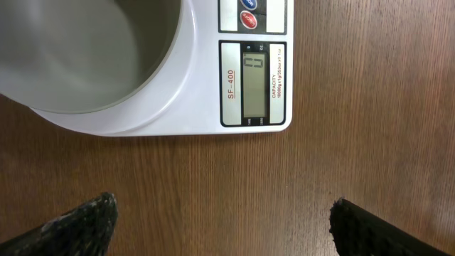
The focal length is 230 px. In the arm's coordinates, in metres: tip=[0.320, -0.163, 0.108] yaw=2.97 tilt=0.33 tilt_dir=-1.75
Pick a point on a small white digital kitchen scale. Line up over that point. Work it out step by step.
Small white digital kitchen scale: at (217, 92)
Spot straight below the gripper: (226, 149)
Gap right in the picture ~ -0.009 m
Gap up in the picture ~ 0.052 m
Picture right, in the arm's axes = (cos(yaw), sin(yaw)) = (cos(2.97), sin(2.97)) = (-0.985, 0.171)
Picture up, in the arm's axes = (-sin(yaw), cos(yaw)) = (-0.171, -0.985)
Move = gap right * picture right + gap up * picture up = -0.009 * (-0.985, 0.171) + 0.052 * (-0.171, -0.985) = (0.000, -0.053) m
New position = tip + move = (0.320, -0.163) + (0.000, -0.053) = (0.320, -0.216) m
Length of the move = sqrt(0.000**2 + (-0.053)**2) = 0.053 m
Lined up before moving (within 0.02 m)? 0.053 >= 0.02, so no
